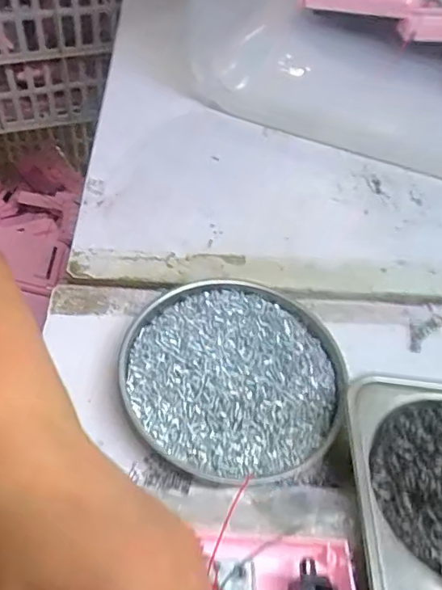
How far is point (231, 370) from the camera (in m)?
0.306
